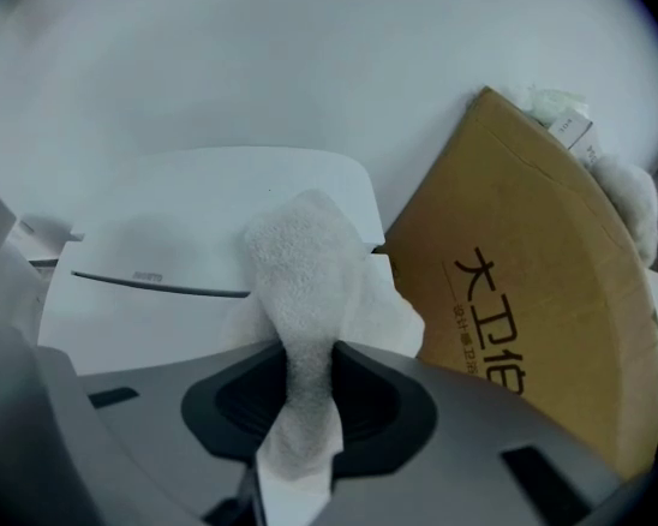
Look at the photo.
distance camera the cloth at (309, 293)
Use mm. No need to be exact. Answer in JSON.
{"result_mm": 108}
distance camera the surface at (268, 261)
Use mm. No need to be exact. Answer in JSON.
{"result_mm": 112}
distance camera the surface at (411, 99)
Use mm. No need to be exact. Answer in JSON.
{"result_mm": 232}
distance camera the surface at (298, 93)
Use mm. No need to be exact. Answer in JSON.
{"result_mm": 213}
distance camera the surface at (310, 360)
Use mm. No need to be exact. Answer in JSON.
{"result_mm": 100}
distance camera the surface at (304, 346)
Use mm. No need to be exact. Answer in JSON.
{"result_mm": 101}
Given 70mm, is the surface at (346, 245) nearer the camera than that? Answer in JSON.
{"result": false}
